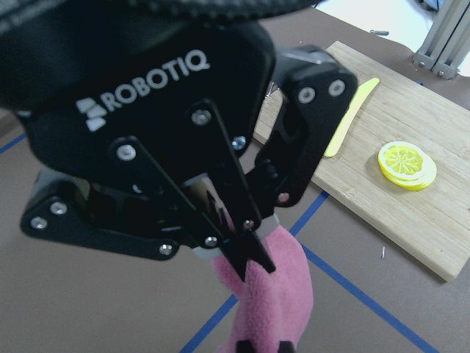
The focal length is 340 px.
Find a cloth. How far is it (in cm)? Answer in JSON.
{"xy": [275, 287], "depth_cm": 16.1}
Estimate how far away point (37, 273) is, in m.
0.40
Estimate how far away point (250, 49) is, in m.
0.09
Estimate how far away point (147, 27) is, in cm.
7.6
